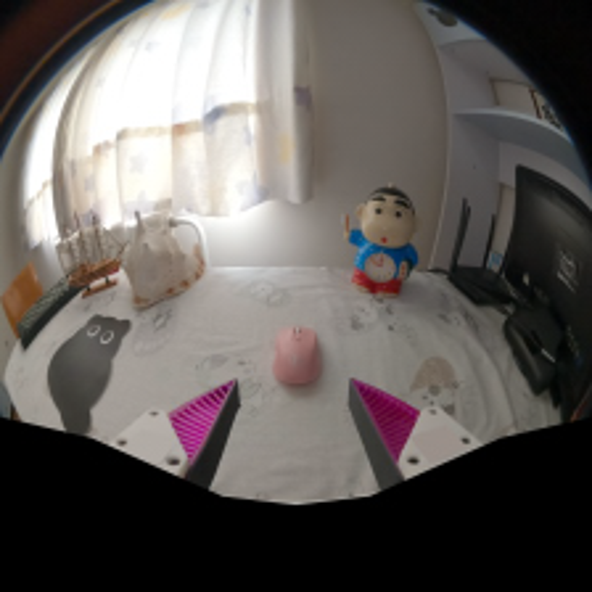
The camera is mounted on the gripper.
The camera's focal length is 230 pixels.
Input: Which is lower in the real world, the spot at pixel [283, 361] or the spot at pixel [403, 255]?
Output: spot at pixel [283, 361]
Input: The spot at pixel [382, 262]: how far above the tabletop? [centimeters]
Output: 7.7
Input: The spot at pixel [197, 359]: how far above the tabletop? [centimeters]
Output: 0.0
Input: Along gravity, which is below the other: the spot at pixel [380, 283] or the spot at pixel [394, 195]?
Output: spot at pixel [380, 283]
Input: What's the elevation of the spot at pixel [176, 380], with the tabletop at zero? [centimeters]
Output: 0.0
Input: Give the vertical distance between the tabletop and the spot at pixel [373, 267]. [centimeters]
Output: 6.2
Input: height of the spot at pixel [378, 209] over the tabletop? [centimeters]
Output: 18.3
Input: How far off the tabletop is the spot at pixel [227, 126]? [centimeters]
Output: 36.8
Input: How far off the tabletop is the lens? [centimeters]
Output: 26.9
